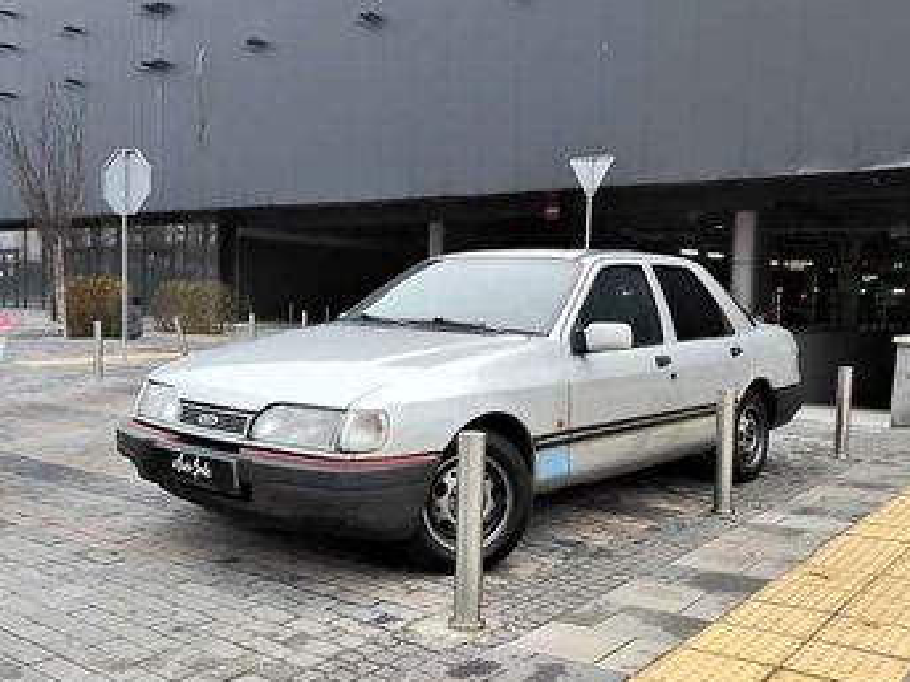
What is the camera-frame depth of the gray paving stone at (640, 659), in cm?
418.4
